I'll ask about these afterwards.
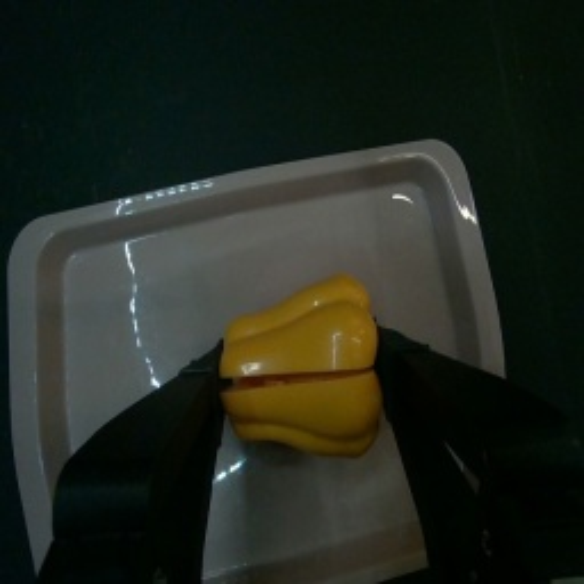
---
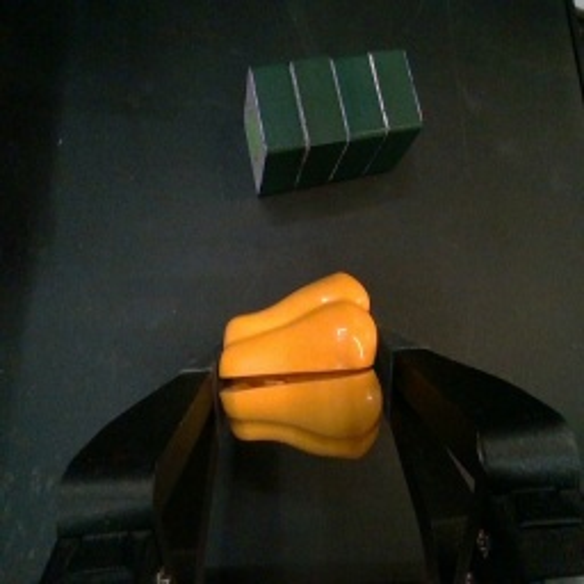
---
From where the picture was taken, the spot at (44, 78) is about 17.7 cm away.
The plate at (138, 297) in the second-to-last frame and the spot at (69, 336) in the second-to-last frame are 3.4 cm apart.
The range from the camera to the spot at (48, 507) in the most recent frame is 15.1 cm.
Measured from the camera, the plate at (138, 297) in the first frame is 16.9 cm away.
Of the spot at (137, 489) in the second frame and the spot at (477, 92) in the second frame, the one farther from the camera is the spot at (477, 92) in the second frame.
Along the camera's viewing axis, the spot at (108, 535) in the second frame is 6.9 cm out.
